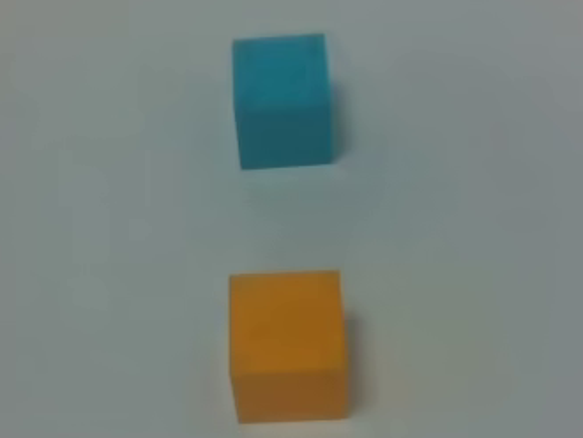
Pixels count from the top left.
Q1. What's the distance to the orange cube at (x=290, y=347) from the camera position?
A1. Relative to the camera, the orange cube at (x=290, y=347) sits at a depth of 36.3 cm.

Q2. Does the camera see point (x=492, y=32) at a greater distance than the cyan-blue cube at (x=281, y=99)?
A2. Yes.

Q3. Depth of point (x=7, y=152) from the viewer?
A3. In camera coordinates, point (x=7, y=152) has a depth of 47.1 cm.

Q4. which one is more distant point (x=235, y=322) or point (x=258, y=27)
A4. In this photo, of point (x=235, y=322) and point (x=258, y=27), the more distant one is point (x=258, y=27).

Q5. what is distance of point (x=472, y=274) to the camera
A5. The scene depth at point (x=472, y=274) is 42.3 cm.

